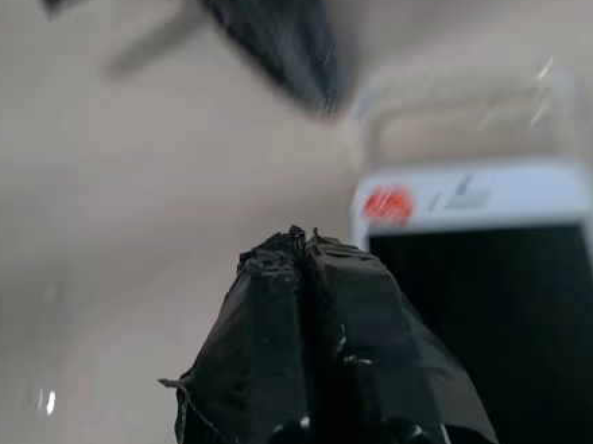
The surface at [394, 206] and the surface at [582, 373] differ in depth, and the closer of them is the surface at [582, 373].
The distance from the camera to the surface at [231, 154] is 6.7 inches.
The range from the camera to the surface at [2, 241] is 6.7 inches.
The surface at [414, 252] lies at roughly 5.7 inches from the camera.
The distance from the camera to the surface at [388, 195] is 6.1 inches.
Relative to the camera, the surface at [508, 50] sits at a depth of 6.7 inches.
